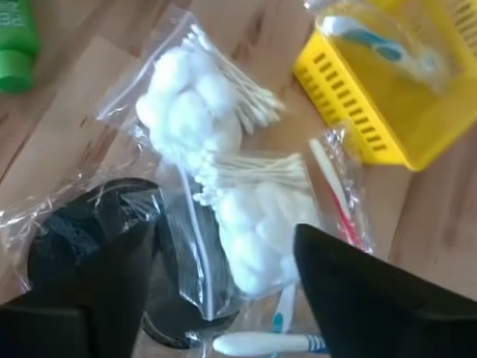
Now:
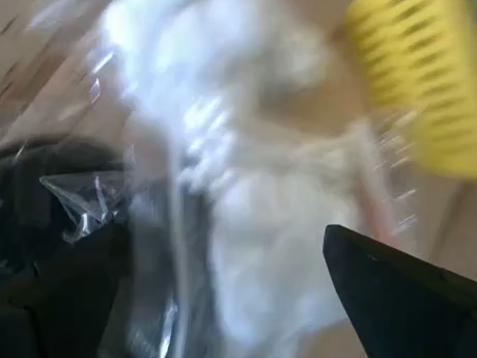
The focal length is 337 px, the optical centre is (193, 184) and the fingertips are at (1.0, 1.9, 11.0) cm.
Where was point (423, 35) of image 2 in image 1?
[336, 81]
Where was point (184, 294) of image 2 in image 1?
[205, 263]
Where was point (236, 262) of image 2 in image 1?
[235, 243]
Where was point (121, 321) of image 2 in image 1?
[173, 282]
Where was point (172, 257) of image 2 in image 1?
[195, 242]
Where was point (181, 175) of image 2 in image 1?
[194, 197]
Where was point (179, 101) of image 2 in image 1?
[185, 151]
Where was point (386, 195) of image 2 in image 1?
[338, 185]
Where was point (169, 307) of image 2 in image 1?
[199, 275]
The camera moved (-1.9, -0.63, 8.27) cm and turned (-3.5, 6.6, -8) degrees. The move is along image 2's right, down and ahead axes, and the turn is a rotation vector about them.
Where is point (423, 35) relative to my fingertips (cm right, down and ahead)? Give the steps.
Same point in image 1: (336, 81)
Lens distortion: small
Without the rotation = (336, 81) rotated by (3.5, -6.6, 8) degrees = (308, 81)
Parallax in x = 308 − 423 = -115 px
Pixels from centre = 308 − 193 = 115 px
Depth = (focal length × move right − pixels from centre × move ahead) ÷ parallax = (337 × (-1.9) − 115 × 8.27) ÷ (-115) = (-640.3 − 951.05) ÷ (-115) = -1591.35 ÷ (-115) = 13.8 cm
Right of the camera ≈ 9.6 cm
Down from the camera ≈ -6.2 cm
Offset = (right, down, depth) − fingertips = (9.6, -6.2, 13.8) − (1.0, 1.9, 11.0) = (8.6, -8.1, 2.8) cm
Between the fingers? no
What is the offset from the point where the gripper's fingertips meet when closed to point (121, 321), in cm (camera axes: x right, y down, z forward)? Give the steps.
Same point in image 1: (173, 282)
Lens distortion: small
Without the rotation = (173, 282) rotated by (3.5, -6.6, 8) degrees = (122, 255)
Parallax in y = 255 − 321 = -66 px
Pixels from centre = 255 − 184 = 71 px
Depth = (focal length × move down − pixels from centre × move ahead) ÷ parallax = (337 × (-0.63) − 71 × 8.27) ÷ (-66) = (-212.31 − 587.17) ÷ (-66) = -799.48 ÷ (-66) = 12.1 cm
Right of the camera = (x − centre x) × depth ÷ focal length = (121 − 193) × 12.1 ÷ 337 = -2.6 cm
Down from the camera = (y − centre y) × depth ÷ focal length = (321 − 184) × 12.1 ÷ 337 = 4.9 cm
Offset = (right, down, depth) − fingertips = (-2.6, 4.9, 12.1) − (1.0, 1.9, 11.0) = (-3.6, 3.0, 1.1) cm
Between the fingers? no
